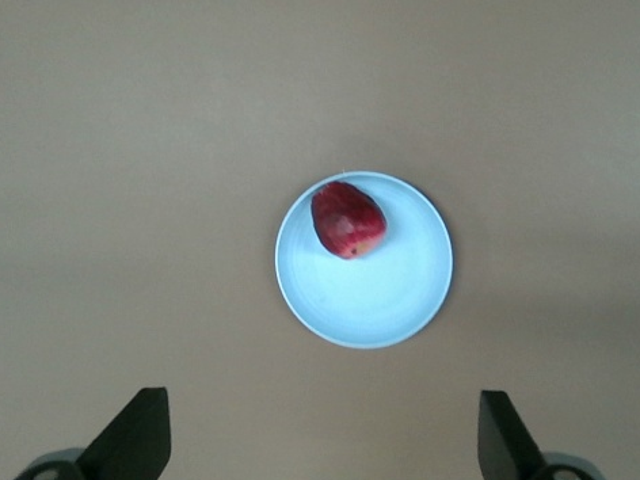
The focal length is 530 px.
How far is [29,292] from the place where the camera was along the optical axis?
2.227 feet

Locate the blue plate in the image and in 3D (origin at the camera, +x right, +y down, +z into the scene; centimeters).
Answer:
[373, 285], at (6.2, 5.2, 60.4)

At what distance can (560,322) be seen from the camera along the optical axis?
0.581 metres

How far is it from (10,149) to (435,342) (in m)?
0.562

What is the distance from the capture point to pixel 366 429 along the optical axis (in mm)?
632

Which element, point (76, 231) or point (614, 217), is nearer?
point (614, 217)

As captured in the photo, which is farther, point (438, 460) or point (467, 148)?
point (438, 460)

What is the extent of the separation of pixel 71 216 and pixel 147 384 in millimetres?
226

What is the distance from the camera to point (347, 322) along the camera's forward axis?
0.611 metres

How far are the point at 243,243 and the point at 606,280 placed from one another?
0.417 m

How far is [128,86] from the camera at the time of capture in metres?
0.625

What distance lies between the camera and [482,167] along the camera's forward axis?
57.3 centimetres

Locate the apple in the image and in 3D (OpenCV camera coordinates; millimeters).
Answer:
[350,220], at (31, -20, 523)

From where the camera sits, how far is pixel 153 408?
0.144 m

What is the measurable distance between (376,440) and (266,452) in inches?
5.37

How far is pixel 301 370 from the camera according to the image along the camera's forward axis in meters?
0.636

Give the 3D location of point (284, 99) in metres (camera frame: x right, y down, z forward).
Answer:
(-0.040, -0.160, 0.598)

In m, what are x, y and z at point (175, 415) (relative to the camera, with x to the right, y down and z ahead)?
(-0.177, 0.217, 0.669)
